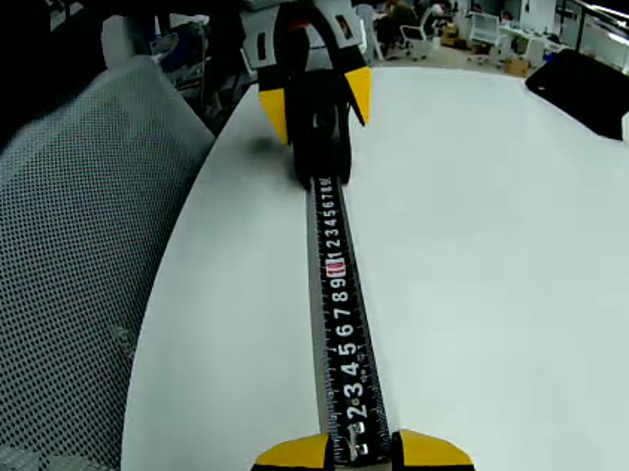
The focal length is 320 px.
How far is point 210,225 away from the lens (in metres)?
0.234

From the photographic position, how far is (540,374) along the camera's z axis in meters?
0.115

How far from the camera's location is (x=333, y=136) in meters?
0.235

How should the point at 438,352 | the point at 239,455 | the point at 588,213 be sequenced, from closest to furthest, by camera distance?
1. the point at 239,455
2. the point at 438,352
3. the point at 588,213

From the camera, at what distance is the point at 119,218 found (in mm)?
235

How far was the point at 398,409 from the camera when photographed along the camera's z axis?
0.120 metres

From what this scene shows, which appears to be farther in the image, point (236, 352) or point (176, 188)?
point (176, 188)

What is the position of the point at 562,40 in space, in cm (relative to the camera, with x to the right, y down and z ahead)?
(312.7, -286.0, 267.9)

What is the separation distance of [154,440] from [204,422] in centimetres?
3.3

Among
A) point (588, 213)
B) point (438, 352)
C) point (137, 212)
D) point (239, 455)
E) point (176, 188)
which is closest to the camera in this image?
point (239, 455)

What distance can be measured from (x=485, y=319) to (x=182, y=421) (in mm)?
166

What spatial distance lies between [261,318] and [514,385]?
0.447 feet

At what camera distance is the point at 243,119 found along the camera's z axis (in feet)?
1.270

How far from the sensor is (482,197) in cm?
21.4

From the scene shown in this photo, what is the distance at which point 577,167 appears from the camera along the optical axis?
0.236m

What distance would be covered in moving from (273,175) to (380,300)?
155mm

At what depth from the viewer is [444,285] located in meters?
0.164

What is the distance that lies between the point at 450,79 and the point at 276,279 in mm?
454

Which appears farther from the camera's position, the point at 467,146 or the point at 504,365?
the point at 467,146

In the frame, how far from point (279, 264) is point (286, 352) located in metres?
0.060

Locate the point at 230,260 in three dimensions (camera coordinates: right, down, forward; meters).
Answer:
(-0.056, 0.015, 0.203)

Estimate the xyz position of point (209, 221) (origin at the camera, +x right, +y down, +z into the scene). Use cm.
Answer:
(-8.2, -1.3, 23.8)

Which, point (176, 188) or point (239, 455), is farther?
point (176, 188)
